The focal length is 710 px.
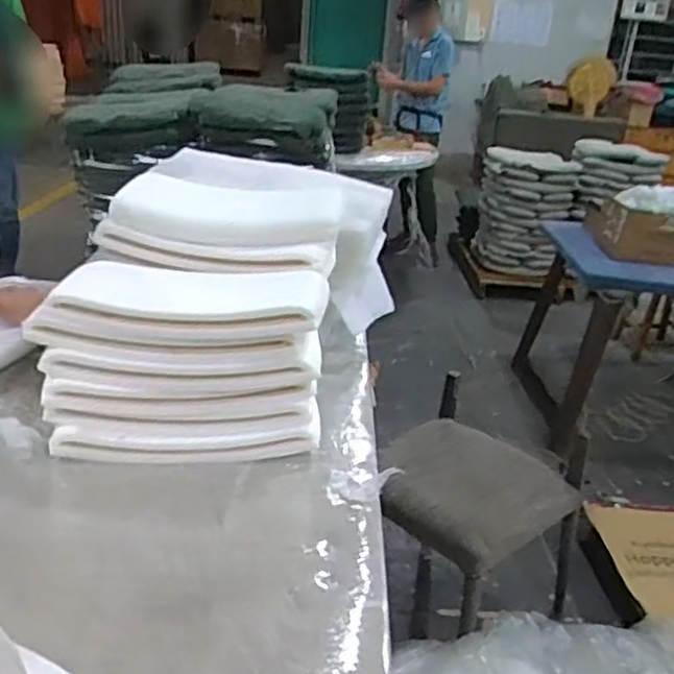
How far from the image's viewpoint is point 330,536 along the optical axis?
109.8 centimetres

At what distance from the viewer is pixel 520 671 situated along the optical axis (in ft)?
4.744

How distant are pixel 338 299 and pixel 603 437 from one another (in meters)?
1.592

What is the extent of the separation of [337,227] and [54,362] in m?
0.584

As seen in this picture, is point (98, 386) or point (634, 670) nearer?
point (98, 386)

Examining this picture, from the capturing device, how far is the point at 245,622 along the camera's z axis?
91.8cm

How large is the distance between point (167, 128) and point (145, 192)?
1.073 m

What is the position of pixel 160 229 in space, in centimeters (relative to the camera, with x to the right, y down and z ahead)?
(-34.7, -21.2, 139.0)

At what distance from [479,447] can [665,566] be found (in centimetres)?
72.2

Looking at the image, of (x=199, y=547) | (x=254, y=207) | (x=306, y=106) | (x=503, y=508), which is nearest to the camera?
(x=199, y=547)

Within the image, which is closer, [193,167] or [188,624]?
[188,624]

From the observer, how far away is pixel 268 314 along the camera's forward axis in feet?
3.798

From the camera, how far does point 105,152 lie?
7.794ft

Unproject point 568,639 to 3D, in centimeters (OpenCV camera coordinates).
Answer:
(53.3, 69.7, 163.5)

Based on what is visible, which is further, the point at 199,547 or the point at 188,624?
the point at 199,547

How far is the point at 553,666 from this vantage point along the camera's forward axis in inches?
61.94

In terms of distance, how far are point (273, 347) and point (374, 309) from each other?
57.1 centimetres

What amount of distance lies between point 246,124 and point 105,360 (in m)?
1.346

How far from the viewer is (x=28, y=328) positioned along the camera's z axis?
45.61 inches

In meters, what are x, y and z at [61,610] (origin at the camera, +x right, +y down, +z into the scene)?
(-0.346, 0.343, 0.889)

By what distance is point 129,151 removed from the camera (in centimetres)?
239.3

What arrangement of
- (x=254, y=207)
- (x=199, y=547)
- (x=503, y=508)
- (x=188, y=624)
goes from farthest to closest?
(x=503, y=508) > (x=254, y=207) > (x=199, y=547) > (x=188, y=624)

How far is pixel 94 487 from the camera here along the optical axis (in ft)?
3.859
